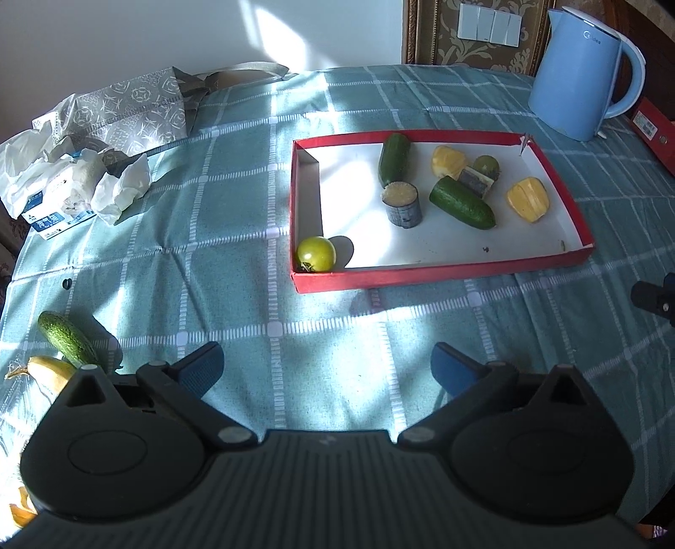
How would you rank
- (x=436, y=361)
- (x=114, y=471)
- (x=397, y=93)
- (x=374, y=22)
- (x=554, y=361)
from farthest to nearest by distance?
(x=374, y=22) > (x=397, y=93) > (x=554, y=361) > (x=436, y=361) > (x=114, y=471)

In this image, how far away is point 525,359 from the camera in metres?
0.228

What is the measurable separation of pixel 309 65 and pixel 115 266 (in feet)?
2.031

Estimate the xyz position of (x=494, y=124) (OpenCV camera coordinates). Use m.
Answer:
(0.263, -0.225, 0.406)

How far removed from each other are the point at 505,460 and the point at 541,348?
24.8cm

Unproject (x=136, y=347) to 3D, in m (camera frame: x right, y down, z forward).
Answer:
(-0.184, 0.077, 0.257)

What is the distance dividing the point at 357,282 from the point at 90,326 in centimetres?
29.1

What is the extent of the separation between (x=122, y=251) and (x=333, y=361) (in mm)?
279

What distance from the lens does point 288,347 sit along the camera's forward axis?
252mm

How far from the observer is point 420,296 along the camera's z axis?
271 millimetres

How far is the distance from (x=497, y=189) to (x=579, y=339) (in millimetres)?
195

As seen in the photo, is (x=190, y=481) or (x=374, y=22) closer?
(x=190, y=481)

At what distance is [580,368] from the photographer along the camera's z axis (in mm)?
214

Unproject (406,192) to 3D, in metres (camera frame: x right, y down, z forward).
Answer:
(0.075, -0.072, 0.286)

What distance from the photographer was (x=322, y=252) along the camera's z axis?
26.1 cm

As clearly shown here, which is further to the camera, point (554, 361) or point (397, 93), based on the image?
point (397, 93)

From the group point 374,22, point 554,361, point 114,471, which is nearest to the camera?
point 114,471

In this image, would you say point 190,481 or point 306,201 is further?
point 306,201

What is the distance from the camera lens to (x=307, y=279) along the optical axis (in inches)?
9.95

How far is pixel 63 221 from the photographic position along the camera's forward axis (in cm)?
34.0

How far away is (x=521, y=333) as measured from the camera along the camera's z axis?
0.791 ft

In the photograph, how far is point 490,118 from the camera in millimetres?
416

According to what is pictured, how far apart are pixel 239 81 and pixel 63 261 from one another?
0.454 m
